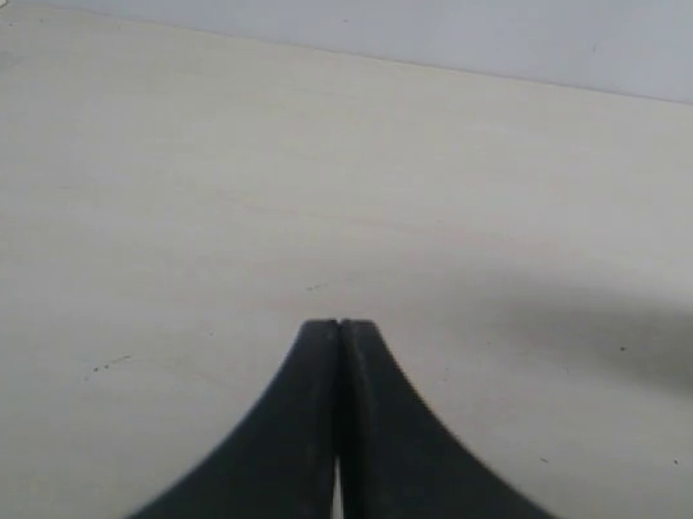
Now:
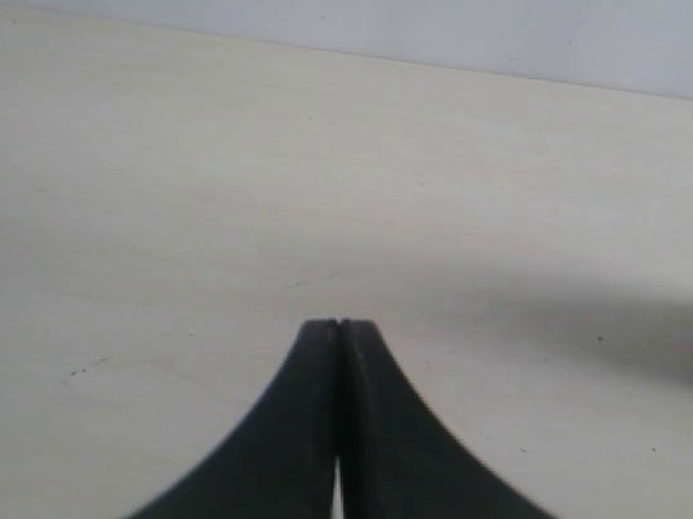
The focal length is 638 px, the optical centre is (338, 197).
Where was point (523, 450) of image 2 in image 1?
[541, 460]
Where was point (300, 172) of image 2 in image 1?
[321, 175]
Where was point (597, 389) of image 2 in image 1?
[617, 400]
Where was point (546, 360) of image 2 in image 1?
[566, 370]
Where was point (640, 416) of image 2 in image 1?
[661, 429]
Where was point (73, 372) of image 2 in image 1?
[94, 369]
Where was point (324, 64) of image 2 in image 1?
[346, 67]
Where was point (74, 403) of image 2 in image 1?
[94, 400]
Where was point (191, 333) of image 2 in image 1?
[210, 333]
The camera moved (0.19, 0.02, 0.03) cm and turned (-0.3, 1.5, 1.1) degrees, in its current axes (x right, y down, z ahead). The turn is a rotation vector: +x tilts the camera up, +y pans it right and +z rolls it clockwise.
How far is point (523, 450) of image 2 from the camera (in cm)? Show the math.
Match in image 1: (541, 460)
Lens distortion: small
With the camera's turn undone = (541, 460) rotated by (0.3, -1.5, -1.1) degrees = (527, 450)
Parallax in x = 527 − 523 = 4 px, too small to triangulate
Depth ≈ 30.3 cm
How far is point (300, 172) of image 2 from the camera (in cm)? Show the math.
Match in image 1: (321, 175)
Lens distortion: small
With the camera's turn undone = (321, 175) rotated by (0.3, -1.5, -1.1) degrees = (304, 172)
Parallax in x = 304 − 300 = 4 px, too small to triangulate
Depth ≈ 47.2 cm
